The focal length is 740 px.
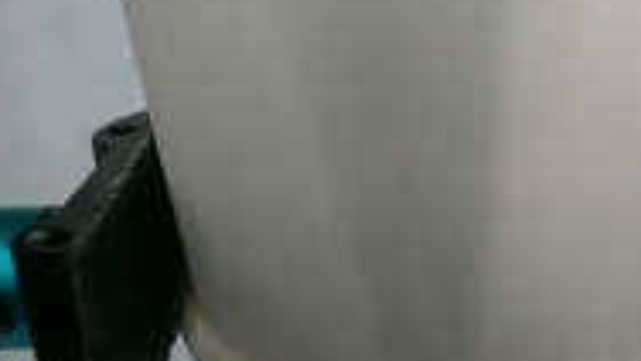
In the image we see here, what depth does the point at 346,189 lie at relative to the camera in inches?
2.77

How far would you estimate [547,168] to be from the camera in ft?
0.22

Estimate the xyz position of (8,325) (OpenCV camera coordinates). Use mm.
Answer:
(-34, 16, 84)

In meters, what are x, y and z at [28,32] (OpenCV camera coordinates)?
(-0.075, -0.038, 0.199)

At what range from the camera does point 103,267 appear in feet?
0.27

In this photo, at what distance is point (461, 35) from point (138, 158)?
0.162ft

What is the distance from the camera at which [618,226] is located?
0.07 metres

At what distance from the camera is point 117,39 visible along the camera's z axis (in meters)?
0.20

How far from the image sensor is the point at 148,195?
0.10 meters

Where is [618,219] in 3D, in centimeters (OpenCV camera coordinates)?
(2.9, 0.4, 7.0)

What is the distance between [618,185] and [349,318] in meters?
0.03

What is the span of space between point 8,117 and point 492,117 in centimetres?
15.5

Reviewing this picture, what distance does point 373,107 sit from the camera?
67mm

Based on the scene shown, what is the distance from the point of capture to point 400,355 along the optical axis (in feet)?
0.24

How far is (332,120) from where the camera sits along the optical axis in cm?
6.8

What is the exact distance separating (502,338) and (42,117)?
0.489 feet
